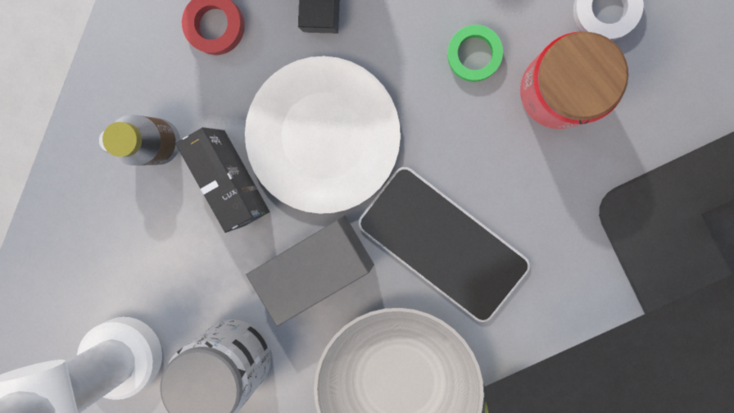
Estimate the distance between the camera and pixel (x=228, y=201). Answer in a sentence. The distance from the camera to pixel (x=228, y=201) is 28.4 inches.
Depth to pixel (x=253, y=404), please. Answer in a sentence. The distance from the camera to pixel (x=253, y=404) comes out to 31.8 inches.
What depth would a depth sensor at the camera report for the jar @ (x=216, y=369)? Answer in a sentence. From the viewpoint of this photo, the jar @ (x=216, y=369) is 26.9 inches away.
